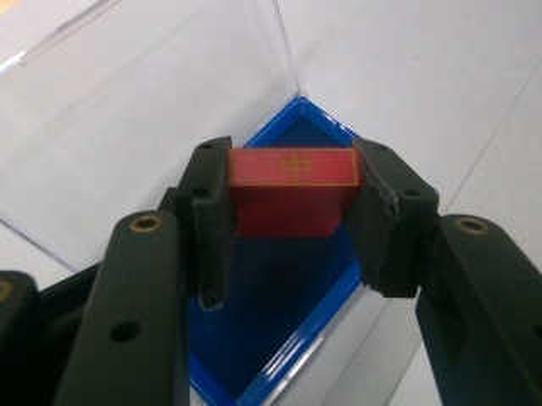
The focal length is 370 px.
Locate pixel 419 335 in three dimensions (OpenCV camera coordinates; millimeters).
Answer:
(64, 57, 158)

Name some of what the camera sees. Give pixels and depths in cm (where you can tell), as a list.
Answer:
- red block [292, 186]
- blue-lined box [278, 296]: 15.3 cm

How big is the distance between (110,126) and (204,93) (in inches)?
2.19

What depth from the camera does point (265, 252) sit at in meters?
0.160

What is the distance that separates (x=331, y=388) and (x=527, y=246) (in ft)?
0.374

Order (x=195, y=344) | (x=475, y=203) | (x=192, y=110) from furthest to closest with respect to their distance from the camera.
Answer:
(x=192, y=110), (x=475, y=203), (x=195, y=344)

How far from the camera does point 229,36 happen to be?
0.230m

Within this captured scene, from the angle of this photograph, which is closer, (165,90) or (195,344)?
(195,344)

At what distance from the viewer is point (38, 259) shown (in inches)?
6.87

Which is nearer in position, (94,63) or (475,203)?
(475,203)

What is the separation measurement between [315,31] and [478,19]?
0.104 m

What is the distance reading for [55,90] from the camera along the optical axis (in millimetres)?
215

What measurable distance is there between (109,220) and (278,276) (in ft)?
0.298

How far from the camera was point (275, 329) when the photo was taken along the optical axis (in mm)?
147

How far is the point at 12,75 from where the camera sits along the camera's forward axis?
0.720 ft

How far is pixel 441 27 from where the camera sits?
0.758ft

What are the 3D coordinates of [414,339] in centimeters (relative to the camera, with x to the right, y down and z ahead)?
(6.1, 5.8, 15.8)

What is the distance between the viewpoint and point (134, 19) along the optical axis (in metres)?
0.236
